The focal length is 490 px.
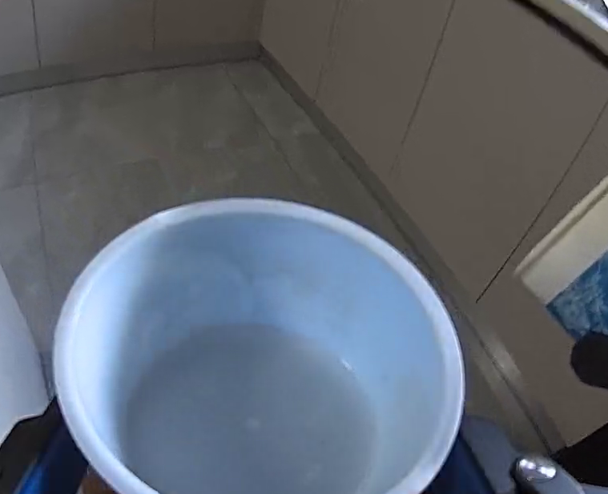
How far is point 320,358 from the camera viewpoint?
0.13m

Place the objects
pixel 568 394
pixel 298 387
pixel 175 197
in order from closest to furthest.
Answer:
1. pixel 298 387
2. pixel 568 394
3. pixel 175 197

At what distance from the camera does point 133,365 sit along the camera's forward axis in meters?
0.11

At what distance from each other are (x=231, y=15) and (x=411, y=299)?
70.09 inches

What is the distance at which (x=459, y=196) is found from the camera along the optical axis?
1086mm

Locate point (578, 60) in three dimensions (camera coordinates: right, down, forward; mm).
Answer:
(476, -310, 697)

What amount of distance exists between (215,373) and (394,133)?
119.0 cm

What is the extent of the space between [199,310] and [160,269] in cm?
1.8

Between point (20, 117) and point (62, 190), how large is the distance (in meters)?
0.42

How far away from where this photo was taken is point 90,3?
4.463 ft

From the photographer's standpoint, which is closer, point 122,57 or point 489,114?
point 489,114

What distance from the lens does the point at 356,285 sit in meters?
0.12

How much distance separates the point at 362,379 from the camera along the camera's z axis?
124mm

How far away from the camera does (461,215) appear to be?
3.580 ft

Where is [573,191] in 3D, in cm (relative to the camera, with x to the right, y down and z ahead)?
(49.0, -9.7, 78.9)

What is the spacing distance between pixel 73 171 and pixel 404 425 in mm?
1375

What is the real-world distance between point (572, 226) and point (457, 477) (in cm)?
9.6

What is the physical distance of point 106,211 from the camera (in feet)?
3.97

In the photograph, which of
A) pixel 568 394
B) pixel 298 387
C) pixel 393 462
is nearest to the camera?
pixel 393 462

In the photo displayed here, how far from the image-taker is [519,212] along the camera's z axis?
93.0 cm

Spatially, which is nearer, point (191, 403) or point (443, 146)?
point (191, 403)

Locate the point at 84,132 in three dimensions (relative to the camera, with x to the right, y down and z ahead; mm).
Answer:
(-678, -359, 1390)

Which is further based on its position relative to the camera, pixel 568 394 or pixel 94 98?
pixel 94 98
